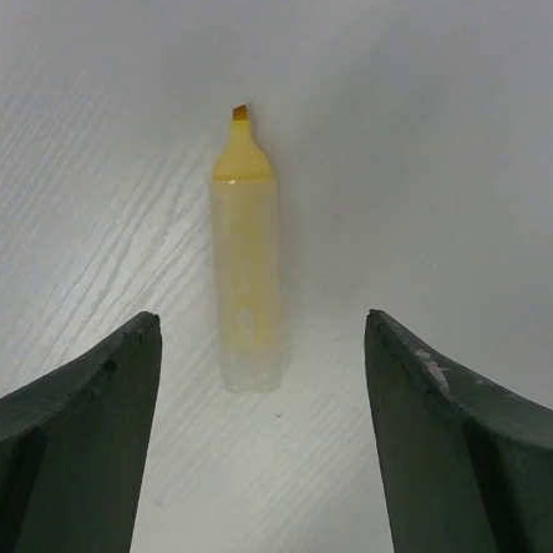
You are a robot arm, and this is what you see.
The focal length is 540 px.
<question>What's the straight-line gap from fingertip to the yellow pen at (243, 188)?
[a] 3.1 centimetres [b] 5.6 centimetres</question>
<answer>b</answer>
